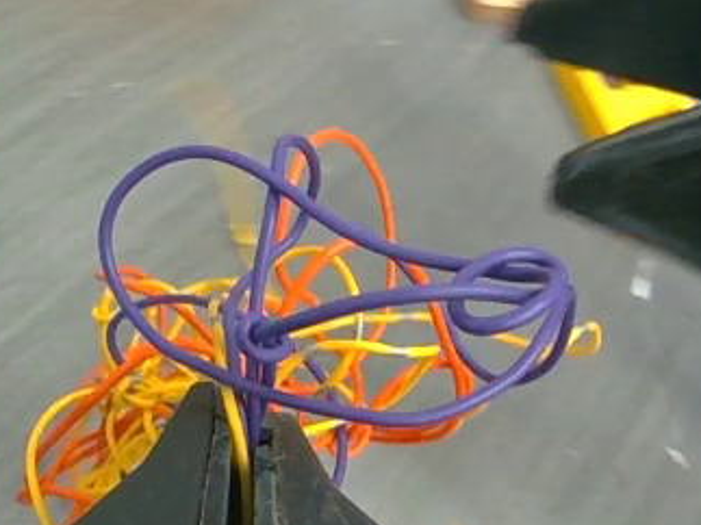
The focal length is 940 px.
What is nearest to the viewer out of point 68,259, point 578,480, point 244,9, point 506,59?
point 68,259

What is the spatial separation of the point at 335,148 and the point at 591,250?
0.436 ft

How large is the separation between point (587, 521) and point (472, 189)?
0.512ft

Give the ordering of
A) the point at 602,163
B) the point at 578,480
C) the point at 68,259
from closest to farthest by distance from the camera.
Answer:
the point at 602,163
the point at 68,259
the point at 578,480

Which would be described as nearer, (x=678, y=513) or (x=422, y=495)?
(x=422, y=495)

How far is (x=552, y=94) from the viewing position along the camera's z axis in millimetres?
502

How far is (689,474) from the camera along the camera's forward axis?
0.407m

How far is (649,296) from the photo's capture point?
45.4 cm

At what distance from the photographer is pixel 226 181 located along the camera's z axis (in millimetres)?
383

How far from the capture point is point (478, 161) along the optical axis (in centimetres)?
45.2

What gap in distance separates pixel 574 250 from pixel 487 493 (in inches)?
5.52

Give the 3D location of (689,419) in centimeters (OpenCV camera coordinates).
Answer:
(14.8, 7.0, 42.3)

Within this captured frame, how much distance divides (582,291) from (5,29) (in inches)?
10.82

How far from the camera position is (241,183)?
15.20 inches

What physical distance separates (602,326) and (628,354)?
0.017 m

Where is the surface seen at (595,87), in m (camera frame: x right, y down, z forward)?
(0.124, -0.089, 0.496)

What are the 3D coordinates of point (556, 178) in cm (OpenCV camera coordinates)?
(4.7, -1.9, 22.1)

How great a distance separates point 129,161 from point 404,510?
0.171 m

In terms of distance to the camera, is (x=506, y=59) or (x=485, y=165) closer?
(x=485, y=165)

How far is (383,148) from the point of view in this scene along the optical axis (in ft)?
1.409

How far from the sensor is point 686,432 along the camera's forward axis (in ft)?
1.371

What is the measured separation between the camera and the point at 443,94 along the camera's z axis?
468 millimetres

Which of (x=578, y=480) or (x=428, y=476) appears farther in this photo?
(x=578, y=480)
